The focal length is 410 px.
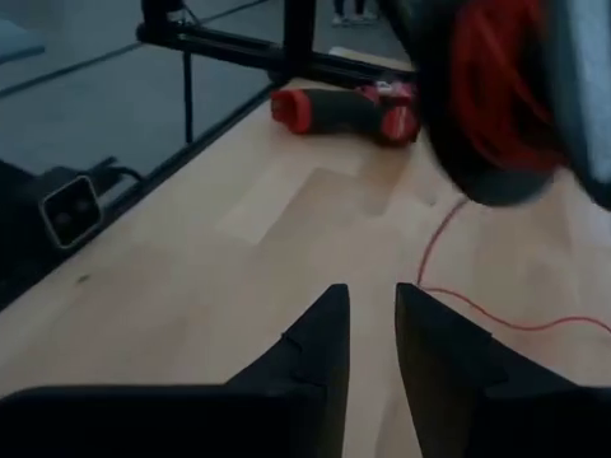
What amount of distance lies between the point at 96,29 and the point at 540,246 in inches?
131.11

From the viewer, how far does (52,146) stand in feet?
5.962

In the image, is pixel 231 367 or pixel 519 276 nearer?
pixel 231 367

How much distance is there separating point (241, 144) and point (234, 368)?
26.9 cm

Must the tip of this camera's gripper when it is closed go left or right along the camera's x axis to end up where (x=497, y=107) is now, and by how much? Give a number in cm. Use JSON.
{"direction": "right", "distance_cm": 2.4}

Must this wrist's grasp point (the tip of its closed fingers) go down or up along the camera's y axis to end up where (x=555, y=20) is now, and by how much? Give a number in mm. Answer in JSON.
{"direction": "up", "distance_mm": 59}

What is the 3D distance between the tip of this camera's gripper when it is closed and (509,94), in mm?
59

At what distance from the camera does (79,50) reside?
2.597 metres

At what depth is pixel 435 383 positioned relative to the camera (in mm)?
72

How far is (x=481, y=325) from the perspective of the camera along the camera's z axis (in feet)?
0.934

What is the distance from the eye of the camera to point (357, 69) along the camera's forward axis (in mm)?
625

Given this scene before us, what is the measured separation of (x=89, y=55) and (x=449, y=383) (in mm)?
2998

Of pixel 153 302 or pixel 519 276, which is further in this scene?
pixel 519 276

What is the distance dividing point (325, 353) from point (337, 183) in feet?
1.142

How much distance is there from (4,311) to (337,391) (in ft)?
0.926

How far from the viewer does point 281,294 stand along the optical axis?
0.968ft

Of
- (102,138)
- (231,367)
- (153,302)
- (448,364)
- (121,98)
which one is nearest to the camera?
(448,364)

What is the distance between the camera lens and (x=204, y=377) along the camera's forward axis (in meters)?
0.244

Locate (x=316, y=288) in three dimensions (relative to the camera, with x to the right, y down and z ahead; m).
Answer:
(0.008, 0.043, 0.302)

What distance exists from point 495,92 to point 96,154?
1.974m

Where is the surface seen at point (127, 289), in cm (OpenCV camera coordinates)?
(-12.1, 4.1, 29.1)

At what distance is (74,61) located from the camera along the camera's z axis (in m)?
2.462

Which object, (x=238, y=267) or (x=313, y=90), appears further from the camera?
(x=313, y=90)

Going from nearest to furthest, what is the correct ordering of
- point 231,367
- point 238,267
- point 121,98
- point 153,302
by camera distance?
point 231,367, point 153,302, point 238,267, point 121,98

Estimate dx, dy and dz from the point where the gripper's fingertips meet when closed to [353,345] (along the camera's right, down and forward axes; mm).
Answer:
(13, 56, 158)

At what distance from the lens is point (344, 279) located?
31.1cm

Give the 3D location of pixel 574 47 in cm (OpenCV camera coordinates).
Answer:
(5.1, -3.4, 7.5)
